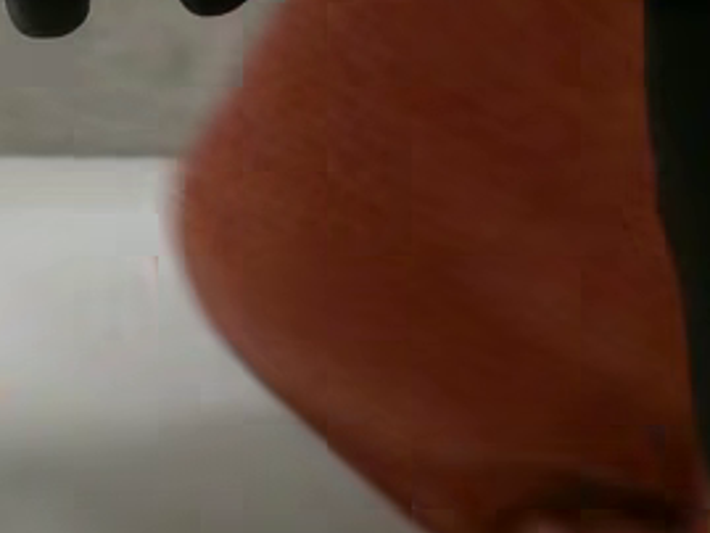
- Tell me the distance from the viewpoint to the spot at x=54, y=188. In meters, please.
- ~0.620 m
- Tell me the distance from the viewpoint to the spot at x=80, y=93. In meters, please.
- ~0.724 m
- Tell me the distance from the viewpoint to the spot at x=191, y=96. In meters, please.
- ~0.773 m
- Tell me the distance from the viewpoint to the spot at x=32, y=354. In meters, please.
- ~0.361 m
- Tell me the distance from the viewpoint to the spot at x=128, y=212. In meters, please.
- ~0.575 m
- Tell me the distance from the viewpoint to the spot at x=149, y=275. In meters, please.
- ~0.460 m
